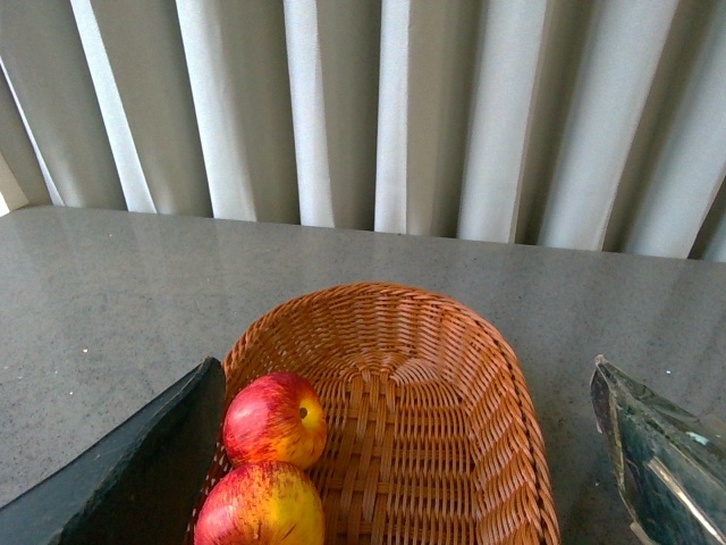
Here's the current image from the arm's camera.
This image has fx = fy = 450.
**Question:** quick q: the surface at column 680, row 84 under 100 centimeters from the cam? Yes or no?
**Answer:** Yes

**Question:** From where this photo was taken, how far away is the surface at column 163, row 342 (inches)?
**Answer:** 19.2 inches

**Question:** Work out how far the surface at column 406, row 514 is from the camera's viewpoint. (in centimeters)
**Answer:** 30.5 centimeters

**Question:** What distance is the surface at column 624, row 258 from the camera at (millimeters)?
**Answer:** 649 millimeters

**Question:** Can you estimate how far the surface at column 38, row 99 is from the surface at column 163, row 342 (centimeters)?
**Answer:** 47.7 centimeters

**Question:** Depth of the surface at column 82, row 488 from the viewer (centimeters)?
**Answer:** 6.2 centimeters

